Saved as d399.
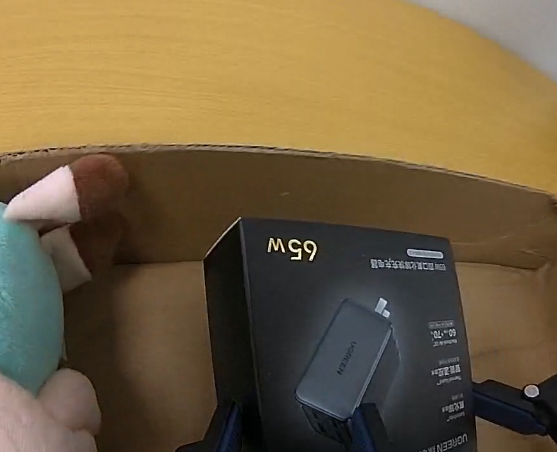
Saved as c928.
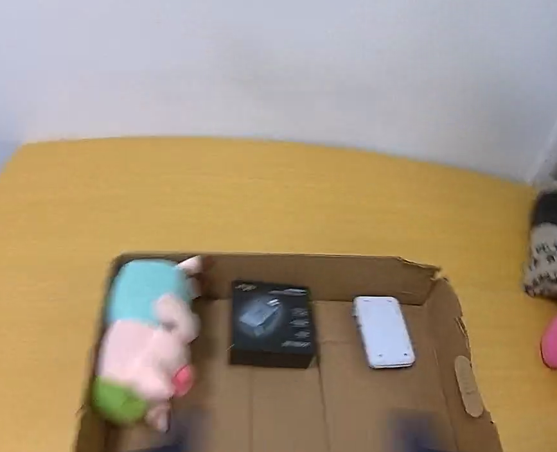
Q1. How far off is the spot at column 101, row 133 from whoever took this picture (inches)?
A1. The spot at column 101, row 133 sits 30.0 inches from the camera.

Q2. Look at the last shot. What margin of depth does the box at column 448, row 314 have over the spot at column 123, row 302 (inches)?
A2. The extra depth of the box at column 448, row 314 over the spot at column 123, row 302 is 3.9 inches.

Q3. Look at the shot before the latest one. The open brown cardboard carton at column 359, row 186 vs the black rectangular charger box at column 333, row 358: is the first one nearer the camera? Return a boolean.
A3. false

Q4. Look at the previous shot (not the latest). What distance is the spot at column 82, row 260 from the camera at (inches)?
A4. Along the camera's viewing axis, the spot at column 82, row 260 is 5.4 inches out.

